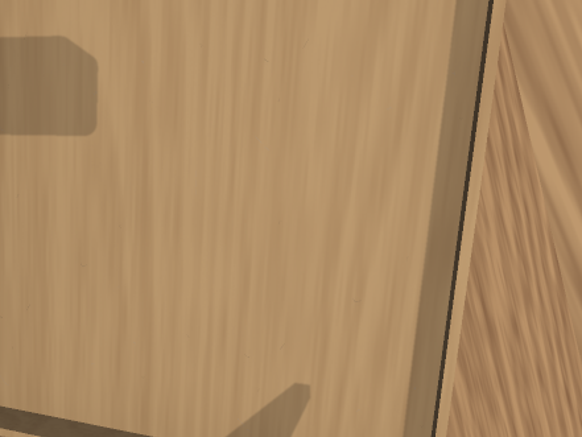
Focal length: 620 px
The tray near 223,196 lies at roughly 194 mm from the camera.
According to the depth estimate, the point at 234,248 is 195 mm from the camera.
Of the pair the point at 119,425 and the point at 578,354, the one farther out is the point at 119,425.
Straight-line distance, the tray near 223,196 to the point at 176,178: 17 mm.
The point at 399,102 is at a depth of 180 mm.
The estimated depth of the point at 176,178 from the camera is 196 mm.
